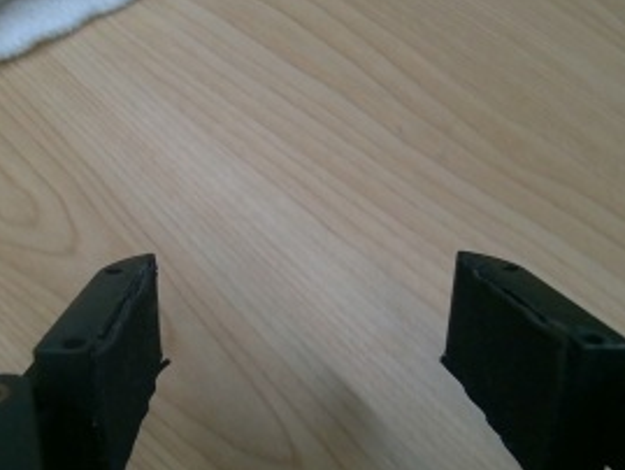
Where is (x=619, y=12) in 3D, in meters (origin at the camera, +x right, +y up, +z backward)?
(0.132, 0.096, -0.236)

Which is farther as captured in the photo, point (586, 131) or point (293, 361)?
point (586, 131)

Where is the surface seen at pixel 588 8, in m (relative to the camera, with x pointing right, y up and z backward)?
(0.118, 0.098, -0.233)

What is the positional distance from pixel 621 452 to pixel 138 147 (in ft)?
0.433

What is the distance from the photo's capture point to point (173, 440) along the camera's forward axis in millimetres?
110

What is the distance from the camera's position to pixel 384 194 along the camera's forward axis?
6.21 inches

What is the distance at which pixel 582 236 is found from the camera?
0.167 metres

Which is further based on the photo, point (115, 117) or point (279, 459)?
point (115, 117)

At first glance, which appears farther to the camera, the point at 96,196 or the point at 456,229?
the point at 456,229

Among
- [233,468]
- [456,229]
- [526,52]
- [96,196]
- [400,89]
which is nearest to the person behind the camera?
[233,468]

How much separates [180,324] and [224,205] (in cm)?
3.7

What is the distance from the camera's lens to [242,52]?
175 mm

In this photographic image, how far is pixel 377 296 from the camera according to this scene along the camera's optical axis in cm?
14.0

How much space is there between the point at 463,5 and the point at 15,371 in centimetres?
20.9

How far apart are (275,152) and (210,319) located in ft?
0.190

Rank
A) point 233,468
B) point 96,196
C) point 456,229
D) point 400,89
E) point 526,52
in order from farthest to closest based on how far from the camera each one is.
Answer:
point 526,52, point 400,89, point 456,229, point 96,196, point 233,468

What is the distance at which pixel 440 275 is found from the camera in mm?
148

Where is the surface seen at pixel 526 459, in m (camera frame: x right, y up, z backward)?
(0.032, -0.034, -0.078)

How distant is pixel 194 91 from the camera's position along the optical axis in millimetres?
162

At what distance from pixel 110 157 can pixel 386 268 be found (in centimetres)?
8.6

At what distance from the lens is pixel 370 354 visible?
131 mm

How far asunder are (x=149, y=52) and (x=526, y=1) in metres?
0.161

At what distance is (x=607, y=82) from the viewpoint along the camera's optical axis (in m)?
0.209
